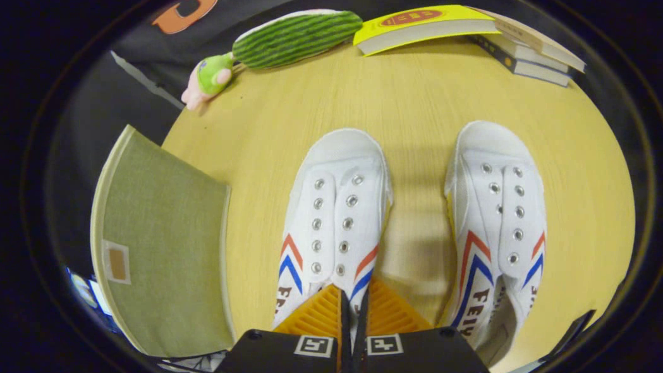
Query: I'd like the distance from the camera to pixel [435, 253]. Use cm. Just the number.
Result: 14.3
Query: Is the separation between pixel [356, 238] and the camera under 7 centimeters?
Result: No.
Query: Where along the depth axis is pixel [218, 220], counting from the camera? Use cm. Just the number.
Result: 22.3
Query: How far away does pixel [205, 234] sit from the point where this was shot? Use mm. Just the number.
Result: 196
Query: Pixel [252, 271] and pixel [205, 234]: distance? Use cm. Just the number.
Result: 7.4
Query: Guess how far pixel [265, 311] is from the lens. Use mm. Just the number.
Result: 166
